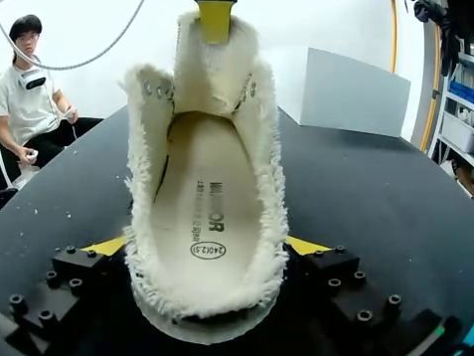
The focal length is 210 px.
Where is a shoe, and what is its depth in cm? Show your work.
Position in the image: (207, 257)
Opposite edges: (129, 179), (283, 177)
Span in pixels = sqrt((283 - 129)^2 + (179 - 177)^2) = 154 px
True span ≈ 7.1 cm
Depth = focal length * true span / span in pixels = 210 * 7.1 / 154 = 9.7 cm
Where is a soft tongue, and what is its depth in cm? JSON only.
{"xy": [211, 72], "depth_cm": 14.5}
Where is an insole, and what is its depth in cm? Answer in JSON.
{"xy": [207, 209], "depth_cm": 12.0}
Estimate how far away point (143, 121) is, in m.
0.106
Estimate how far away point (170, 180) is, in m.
0.138
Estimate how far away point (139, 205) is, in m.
0.085
